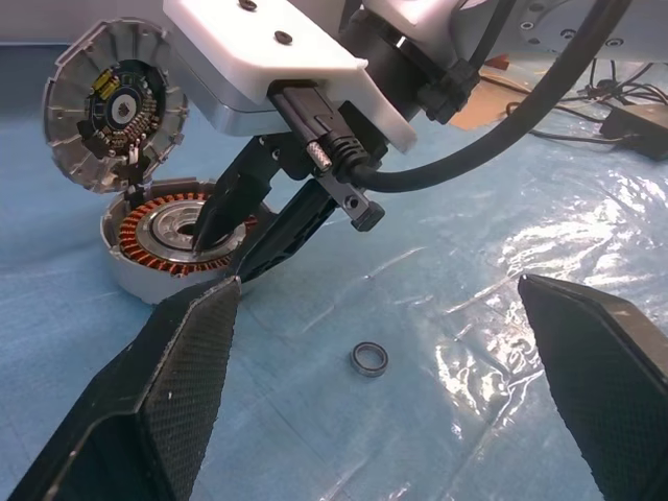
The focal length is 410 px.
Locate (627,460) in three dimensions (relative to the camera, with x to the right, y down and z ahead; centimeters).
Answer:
(4.6, 3.3, 6.5)

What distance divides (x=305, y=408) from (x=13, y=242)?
20.2cm

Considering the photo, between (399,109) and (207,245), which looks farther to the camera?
(207,245)

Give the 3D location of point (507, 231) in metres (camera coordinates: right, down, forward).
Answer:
(0.152, -0.021, 0.361)

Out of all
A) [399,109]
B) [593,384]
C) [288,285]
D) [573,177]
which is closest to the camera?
[593,384]

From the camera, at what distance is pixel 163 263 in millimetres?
207

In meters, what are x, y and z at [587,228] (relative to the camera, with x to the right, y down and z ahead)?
(0.244, -0.027, 0.394)

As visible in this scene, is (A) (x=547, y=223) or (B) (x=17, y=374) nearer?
(B) (x=17, y=374)

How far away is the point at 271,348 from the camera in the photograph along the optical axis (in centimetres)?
21.5

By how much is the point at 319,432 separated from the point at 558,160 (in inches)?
19.75

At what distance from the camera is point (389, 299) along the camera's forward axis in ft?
0.862

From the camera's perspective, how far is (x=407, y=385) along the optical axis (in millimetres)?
212

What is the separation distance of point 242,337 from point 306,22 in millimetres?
152

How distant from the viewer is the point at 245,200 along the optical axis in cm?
21.3

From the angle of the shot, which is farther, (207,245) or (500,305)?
(500,305)

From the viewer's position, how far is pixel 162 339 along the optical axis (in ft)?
0.225

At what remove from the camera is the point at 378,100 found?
0.486 feet

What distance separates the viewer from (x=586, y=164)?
0.538 meters

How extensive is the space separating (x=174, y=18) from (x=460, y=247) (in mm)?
261

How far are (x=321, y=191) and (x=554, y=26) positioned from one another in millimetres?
117

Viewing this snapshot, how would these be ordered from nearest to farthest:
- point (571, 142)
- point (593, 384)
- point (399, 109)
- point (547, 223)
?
point (593, 384) < point (399, 109) < point (547, 223) < point (571, 142)

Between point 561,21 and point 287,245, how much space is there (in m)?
0.149

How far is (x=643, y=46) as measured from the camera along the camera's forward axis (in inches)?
6.64
